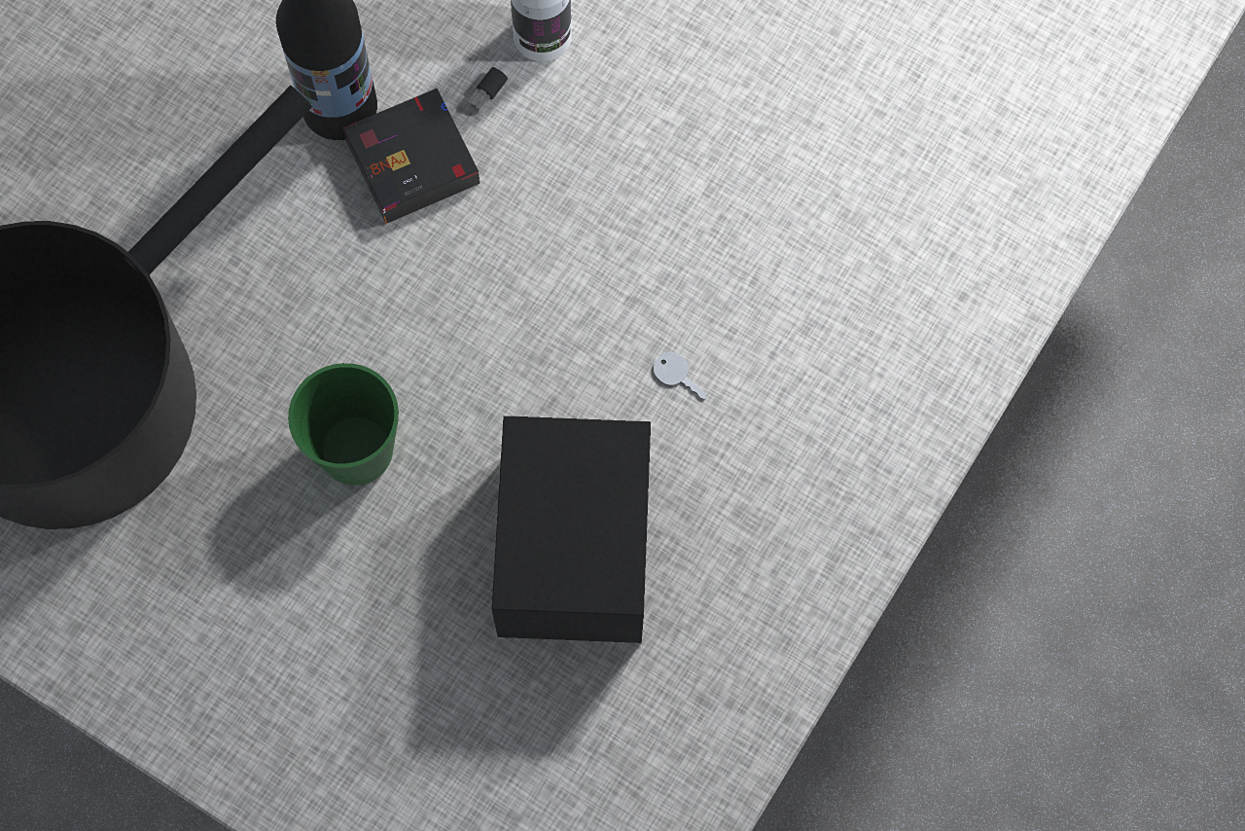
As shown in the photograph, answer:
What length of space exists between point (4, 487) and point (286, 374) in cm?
24.0

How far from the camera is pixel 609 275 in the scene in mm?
1609

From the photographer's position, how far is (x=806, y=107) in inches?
65.20

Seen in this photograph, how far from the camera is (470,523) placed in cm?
154.5

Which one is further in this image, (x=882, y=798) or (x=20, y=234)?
(x=882, y=798)

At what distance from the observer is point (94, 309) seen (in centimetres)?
159.2

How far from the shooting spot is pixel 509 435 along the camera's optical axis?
1.474 metres

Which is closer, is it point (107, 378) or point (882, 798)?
point (107, 378)

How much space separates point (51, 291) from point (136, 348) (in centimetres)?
8.3

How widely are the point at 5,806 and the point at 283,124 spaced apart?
104.7 cm

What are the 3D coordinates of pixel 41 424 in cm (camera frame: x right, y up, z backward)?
(-43.4, -0.7, -156.3)

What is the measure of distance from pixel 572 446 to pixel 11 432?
43.0cm

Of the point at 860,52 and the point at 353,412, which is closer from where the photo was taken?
the point at 353,412

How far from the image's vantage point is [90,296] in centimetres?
159.6

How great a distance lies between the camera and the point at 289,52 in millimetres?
1523

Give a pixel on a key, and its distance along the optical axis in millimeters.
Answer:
(675, 372), 1581 millimeters

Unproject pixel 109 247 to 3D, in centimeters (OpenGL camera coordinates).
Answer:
(-36.8, 12.0, -149.8)

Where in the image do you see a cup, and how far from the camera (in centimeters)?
(345, 421), 156.5 centimeters

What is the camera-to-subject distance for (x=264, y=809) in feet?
4.849
